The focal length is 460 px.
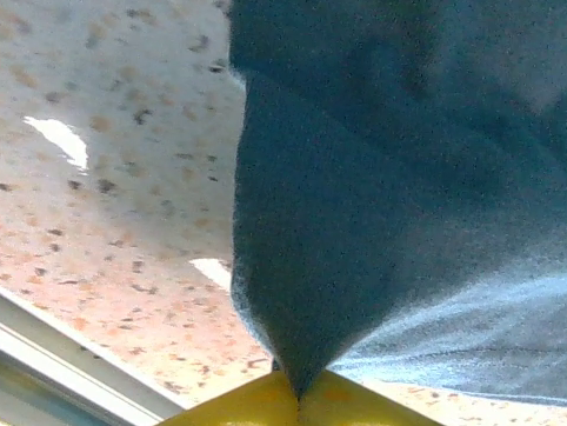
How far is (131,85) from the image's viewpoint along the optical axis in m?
0.094

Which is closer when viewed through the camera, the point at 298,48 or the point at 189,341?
the point at 298,48

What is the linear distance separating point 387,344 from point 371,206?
0.042 metres

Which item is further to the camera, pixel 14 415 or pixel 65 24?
pixel 14 415

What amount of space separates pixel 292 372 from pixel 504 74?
8.2 centimetres

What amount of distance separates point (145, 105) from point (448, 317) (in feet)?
0.311

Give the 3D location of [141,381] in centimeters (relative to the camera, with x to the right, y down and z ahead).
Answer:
(-3.9, 4.7, 12.6)

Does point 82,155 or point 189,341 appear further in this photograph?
point 189,341

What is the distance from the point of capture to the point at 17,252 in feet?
0.342

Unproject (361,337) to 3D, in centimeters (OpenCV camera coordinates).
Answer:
(1.9, 3.0, 10.8)

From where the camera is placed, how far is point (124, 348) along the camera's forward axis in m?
0.120

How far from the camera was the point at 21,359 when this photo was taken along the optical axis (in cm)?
11.6

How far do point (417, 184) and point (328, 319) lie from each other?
0.038 m

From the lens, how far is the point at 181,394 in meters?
0.130

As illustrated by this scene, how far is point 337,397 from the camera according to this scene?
7.7 centimetres

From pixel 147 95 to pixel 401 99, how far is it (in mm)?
55

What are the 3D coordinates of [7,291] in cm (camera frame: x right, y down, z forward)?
(-6.5, 1.8, 10.8)

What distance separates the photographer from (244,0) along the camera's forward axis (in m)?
0.091

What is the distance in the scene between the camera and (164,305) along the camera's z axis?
11.7 cm

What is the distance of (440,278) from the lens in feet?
0.364
